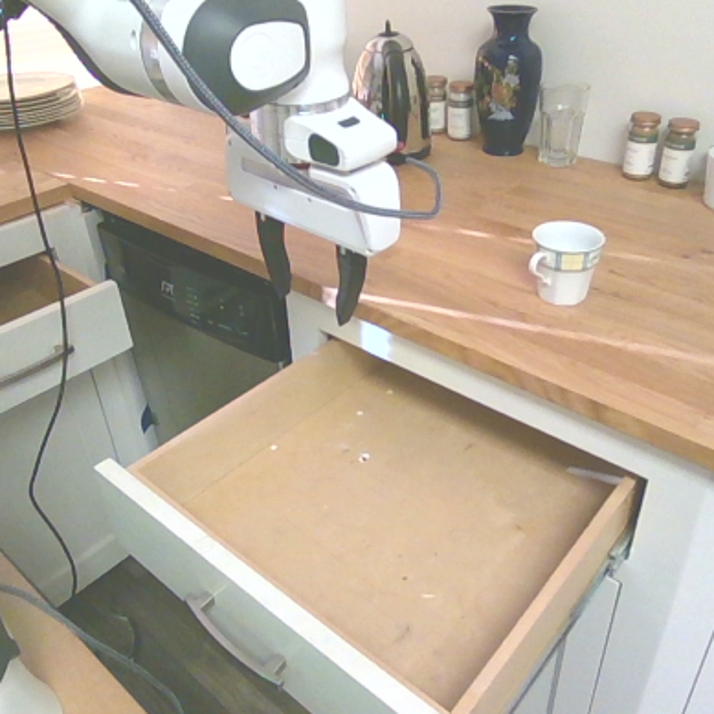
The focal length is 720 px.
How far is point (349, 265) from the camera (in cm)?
66.2
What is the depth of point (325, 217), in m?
0.64
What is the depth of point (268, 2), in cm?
50.1
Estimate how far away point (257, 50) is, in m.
0.50
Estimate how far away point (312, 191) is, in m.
0.64
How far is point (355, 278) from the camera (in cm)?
68.2
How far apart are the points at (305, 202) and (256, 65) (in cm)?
16.6
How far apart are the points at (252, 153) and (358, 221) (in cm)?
13.6
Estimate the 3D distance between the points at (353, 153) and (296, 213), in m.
0.12
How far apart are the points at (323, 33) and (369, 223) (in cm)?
15.3
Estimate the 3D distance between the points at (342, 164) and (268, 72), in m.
0.10
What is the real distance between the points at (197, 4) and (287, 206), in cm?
22.0
